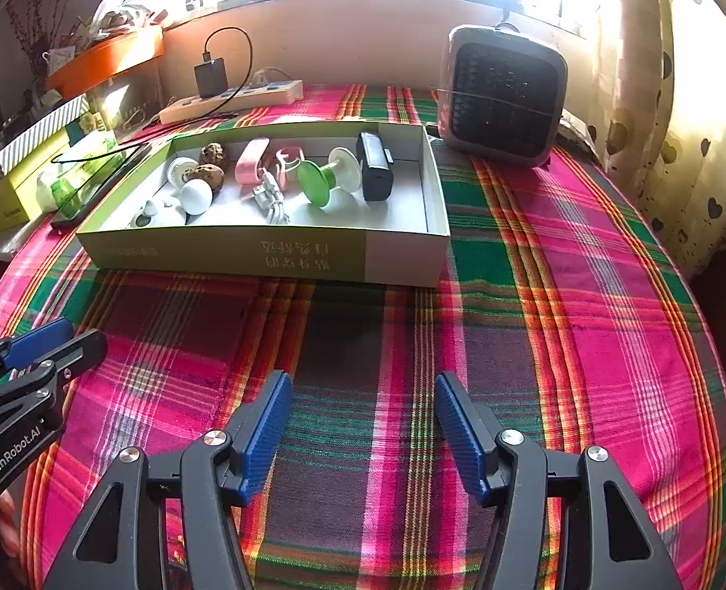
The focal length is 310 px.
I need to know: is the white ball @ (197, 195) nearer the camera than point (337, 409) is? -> No
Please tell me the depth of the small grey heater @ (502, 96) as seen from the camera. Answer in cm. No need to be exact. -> Somewhere near 21 cm.
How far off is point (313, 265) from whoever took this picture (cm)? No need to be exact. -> Maybe 15 cm.
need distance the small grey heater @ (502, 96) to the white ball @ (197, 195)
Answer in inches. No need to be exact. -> Looks like 10 in.
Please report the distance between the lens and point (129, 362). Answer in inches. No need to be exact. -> It's about 5 in away.
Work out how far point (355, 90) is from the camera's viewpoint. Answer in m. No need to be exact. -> Its depth is about 0.43 m.
